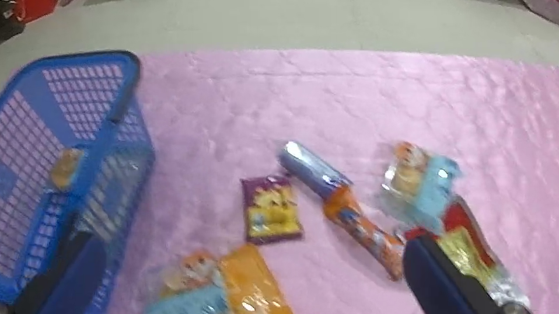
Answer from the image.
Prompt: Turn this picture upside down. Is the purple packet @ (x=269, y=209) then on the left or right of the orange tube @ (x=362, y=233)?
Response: Right

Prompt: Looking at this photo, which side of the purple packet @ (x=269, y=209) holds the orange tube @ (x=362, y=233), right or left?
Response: Right

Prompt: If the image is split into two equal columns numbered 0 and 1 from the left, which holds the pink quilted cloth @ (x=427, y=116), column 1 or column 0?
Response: Column 1

